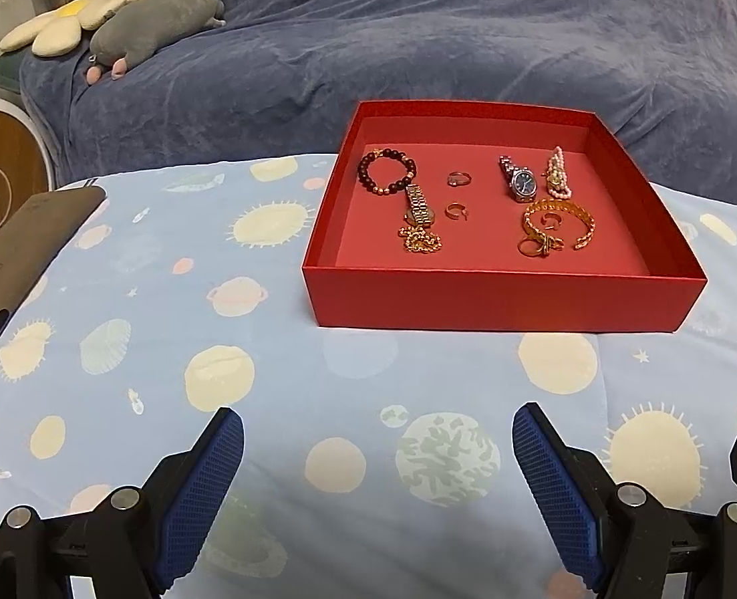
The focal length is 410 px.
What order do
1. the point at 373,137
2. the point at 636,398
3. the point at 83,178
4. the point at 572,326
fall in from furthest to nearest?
1. the point at 83,178
2. the point at 373,137
3. the point at 572,326
4. the point at 636,398

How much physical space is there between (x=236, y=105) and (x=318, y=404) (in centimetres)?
75.5

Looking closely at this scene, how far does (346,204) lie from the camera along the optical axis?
320 millimetres

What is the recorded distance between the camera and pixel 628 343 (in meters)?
0.22

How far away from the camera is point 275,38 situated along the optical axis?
78.8 centimetres

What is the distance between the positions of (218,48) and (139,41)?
26.1 cm

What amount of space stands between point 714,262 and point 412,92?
1.987 ft

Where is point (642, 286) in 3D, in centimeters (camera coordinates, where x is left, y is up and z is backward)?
(-15.3, 0.8, -19.5)

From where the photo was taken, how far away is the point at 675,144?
2.066 ft

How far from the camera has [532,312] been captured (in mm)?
221

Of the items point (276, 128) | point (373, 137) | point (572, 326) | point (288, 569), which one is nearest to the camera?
point (288, 569)

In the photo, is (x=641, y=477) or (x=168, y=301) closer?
(x=641, y=477)

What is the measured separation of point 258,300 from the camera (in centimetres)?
26.9

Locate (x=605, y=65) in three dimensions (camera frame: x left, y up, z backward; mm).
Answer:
(-469, 471, -630)

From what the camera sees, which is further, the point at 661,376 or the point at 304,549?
the point at 661,376

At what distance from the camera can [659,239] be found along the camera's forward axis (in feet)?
0.79

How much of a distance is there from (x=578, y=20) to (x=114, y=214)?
3.605 ft

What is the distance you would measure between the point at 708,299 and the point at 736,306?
1.28 inches

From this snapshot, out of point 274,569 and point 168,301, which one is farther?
point 168,301

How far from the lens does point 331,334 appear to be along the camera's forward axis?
24.6 cm

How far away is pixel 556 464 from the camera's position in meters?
0.08

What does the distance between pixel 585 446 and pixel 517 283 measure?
0.09 m

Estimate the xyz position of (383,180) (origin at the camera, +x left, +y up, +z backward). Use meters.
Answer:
(-0.013, 0.104, -0.353)
